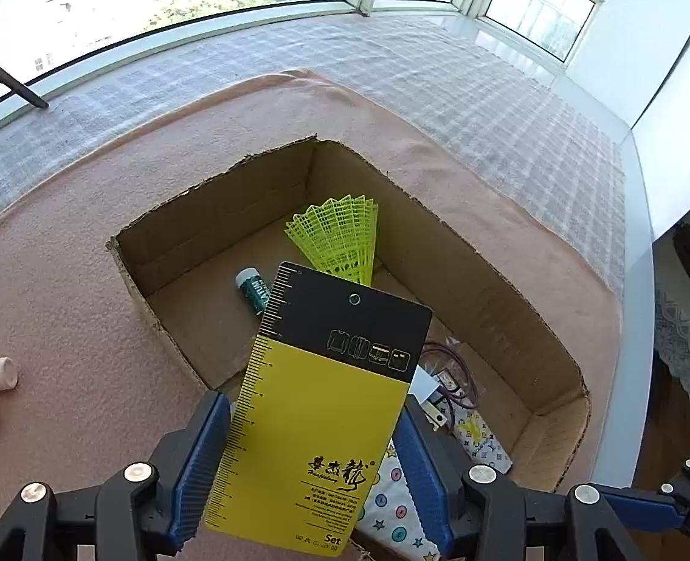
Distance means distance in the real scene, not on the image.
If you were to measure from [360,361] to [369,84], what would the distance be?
0.476 meters

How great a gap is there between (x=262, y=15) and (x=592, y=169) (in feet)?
2.171

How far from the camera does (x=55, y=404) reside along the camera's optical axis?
0.553 feet

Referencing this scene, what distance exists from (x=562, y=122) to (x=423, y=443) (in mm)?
820

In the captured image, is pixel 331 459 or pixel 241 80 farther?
pixel 241 80

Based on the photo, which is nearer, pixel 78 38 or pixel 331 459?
pixel 331 459

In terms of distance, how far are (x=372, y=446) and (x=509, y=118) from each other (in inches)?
24.23

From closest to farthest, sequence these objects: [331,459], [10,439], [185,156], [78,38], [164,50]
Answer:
[331,459], [10,439], [185,156], [78,38], [164,50]

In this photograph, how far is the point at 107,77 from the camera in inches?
14.73

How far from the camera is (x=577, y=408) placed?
0.651ft

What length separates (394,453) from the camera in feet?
0.571

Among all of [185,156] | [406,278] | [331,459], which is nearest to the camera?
[331,459]

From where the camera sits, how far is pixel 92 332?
20.1 centimetres

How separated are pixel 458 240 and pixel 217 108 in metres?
0.293

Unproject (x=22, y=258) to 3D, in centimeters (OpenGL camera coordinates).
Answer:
(-24.9, 2.2, -21.1)

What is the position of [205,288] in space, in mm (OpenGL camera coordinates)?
(-91, -5, -235)

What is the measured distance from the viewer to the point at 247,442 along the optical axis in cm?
10.8

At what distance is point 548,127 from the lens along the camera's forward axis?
0.600 m

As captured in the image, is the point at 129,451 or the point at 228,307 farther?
the point at 228,307

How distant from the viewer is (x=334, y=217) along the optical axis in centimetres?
22.4

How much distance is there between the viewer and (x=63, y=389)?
0.176 m

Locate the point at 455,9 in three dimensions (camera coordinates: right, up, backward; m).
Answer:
(0.437, 1.018, -1.096)

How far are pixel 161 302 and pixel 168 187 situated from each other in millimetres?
115
